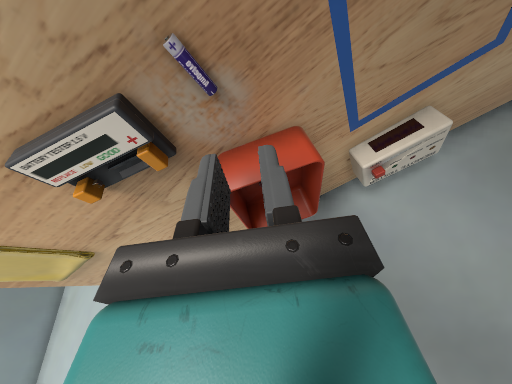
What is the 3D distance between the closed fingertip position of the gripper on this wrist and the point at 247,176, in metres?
0.052

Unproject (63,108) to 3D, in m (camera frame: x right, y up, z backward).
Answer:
(-0.148, 0.064, -0.139)

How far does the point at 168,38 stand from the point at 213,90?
41mm

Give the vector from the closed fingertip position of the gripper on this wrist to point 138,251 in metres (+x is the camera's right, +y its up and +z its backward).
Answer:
(-0.036, -0.038, 0.061)

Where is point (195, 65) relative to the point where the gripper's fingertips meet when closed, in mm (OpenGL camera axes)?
(-34, 76, 0)

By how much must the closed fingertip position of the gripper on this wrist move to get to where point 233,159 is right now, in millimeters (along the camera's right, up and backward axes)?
(-15, 21, -69)

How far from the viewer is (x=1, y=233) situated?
22.9 cm

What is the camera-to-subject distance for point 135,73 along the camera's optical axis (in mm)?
133

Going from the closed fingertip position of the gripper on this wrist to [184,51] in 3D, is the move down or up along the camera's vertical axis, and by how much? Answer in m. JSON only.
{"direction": "up", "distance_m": 0.081}

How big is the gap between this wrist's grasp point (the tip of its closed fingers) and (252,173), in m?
0.053

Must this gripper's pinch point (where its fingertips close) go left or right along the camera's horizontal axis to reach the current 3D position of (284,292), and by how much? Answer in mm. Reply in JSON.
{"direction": "right", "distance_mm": 18}

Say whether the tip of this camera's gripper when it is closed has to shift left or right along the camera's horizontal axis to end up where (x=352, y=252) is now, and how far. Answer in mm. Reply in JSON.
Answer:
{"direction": "right", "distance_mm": 40}

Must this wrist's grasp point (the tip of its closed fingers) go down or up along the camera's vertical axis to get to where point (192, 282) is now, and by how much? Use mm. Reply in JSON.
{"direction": "down", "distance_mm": 45}

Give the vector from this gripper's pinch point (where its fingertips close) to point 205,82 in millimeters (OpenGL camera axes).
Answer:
(-30, 70, -10)

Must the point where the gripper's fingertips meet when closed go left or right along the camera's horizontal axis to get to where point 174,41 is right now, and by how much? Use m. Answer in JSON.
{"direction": "left", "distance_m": 0.043}

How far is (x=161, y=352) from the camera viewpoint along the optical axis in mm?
48

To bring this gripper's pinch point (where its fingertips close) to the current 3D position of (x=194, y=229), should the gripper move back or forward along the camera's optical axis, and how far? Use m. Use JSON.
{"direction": "back", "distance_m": 0.052}

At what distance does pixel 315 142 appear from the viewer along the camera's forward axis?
0.791ft

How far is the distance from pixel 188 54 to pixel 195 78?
1.5 cm
